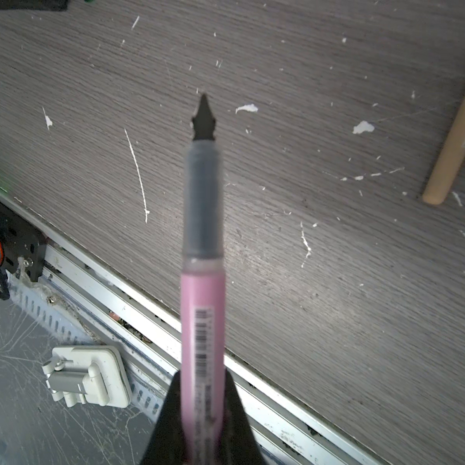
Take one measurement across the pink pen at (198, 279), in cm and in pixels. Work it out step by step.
True size: about 1.1 cm
Edge pixels: (180, 279), (224, 279)
Apparent size = 224 - 180 = 44 px
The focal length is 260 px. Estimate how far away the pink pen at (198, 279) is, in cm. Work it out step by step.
Depth = focal length * true size / apparent size = 260 * 1.1 / 44 = 6.5 cm
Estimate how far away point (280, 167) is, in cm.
18.5
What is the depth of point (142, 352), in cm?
28.0
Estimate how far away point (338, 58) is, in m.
0.159
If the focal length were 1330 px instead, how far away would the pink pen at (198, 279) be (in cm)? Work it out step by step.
Depth = focal length * true size / apparent size = 1330 * 1.1 / 44 = 33.3 cm
